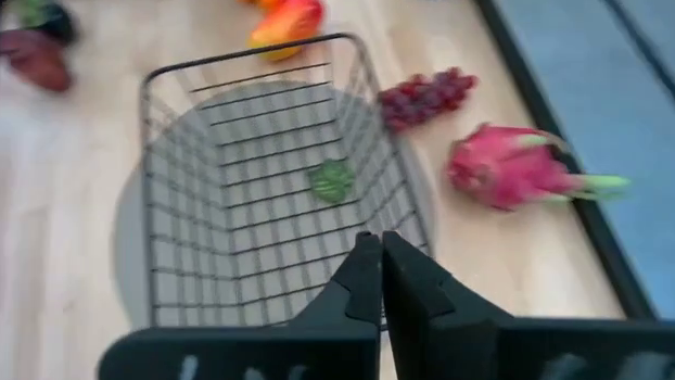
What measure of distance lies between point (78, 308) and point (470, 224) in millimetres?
453

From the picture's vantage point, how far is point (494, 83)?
1.588 ft

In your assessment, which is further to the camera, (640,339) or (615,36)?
(615,36)

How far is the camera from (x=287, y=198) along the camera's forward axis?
1.406 feet

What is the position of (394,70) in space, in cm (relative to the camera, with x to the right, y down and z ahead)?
(8.1, -17.0, 49.4)

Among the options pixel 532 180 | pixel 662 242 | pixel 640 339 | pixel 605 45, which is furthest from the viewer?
pixel 605 45

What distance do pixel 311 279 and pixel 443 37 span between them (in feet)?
1.293

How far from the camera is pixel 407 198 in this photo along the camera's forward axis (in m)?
0.426

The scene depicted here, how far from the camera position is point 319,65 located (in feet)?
1.643

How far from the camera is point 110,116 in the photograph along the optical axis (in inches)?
18.48

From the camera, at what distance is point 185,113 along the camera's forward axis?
469mm

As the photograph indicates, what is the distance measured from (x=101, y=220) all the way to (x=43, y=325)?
0.122 meters

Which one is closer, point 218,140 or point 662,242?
point 218,140

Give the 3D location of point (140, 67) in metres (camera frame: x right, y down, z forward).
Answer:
(-0.283, -0.175, 0.499)

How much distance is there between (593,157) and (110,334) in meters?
1.569

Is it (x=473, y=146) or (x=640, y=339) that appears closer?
(x=640, y=339)

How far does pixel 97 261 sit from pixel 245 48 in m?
0.341

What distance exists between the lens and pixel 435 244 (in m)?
0.404

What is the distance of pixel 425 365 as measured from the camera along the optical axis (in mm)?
60

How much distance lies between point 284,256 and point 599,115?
1.535m

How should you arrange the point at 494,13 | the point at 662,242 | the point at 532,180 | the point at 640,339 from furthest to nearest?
the point at 662,242, the point at 494,13, the point at 532,180, the point at 640,339

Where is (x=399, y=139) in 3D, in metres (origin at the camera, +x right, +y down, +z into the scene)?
(0.081, -0.065, 0.454)

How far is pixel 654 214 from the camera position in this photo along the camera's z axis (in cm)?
123.7
